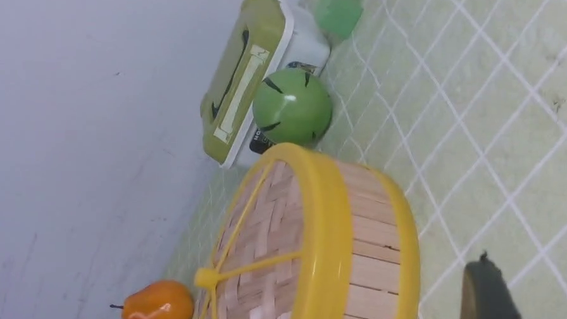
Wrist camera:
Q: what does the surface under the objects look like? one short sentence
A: It's a pale greenish surface with a grid of lighter lines, like tiles.
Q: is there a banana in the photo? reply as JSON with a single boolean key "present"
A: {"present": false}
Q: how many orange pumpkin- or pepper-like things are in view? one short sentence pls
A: There is one.
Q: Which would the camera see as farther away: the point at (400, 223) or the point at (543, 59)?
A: Checking the point at (400, 223) against the point at (543, 59), the farther from the camera turns out to be the point at (400, 223).
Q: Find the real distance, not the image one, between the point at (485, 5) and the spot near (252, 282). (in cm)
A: The Euclidean distance from the point at (485, 5) to the spot near (252, 282) measures 25.0 cm.
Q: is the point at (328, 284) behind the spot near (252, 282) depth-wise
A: No
